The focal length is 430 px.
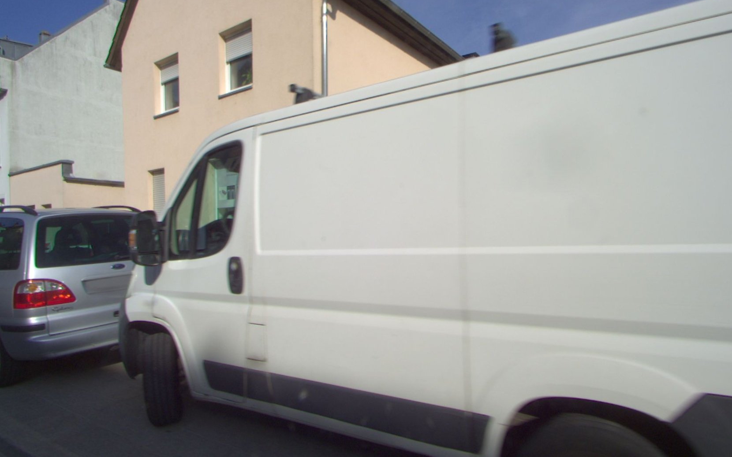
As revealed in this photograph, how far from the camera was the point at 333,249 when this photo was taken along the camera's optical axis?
2.29 meters

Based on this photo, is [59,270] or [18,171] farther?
[18,171]

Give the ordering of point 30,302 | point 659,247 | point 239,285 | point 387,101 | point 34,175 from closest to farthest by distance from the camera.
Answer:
point 659,247 → point 387,101 → point 239,285 → point 30,302 → point 34,175

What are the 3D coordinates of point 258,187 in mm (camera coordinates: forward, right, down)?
(2596, -642, -238)

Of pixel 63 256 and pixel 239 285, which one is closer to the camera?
pixel 239 285

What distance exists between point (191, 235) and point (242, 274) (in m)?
0.68

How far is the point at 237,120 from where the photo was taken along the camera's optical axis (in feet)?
8.92

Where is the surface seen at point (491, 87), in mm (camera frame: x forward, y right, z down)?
(1871, 538, -582)

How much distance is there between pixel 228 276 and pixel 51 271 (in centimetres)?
248

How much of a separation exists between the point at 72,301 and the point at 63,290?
1.00ft

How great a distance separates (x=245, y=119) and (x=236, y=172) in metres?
0.34

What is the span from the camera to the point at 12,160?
60.7ft

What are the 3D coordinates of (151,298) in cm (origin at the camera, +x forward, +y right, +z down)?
(318, -158, 50)

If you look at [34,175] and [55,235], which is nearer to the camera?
[55,235]

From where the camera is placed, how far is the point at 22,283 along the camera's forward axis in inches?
155

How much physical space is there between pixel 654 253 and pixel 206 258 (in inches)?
96.8

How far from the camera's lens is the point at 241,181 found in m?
2.63

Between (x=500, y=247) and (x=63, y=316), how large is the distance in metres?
4.12

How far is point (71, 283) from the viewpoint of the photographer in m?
4.13

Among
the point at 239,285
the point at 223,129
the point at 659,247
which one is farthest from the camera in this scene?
the point at 223,129

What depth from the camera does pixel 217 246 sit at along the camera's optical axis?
275 cm

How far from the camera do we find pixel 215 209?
2604mm

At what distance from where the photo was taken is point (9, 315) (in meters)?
3.98
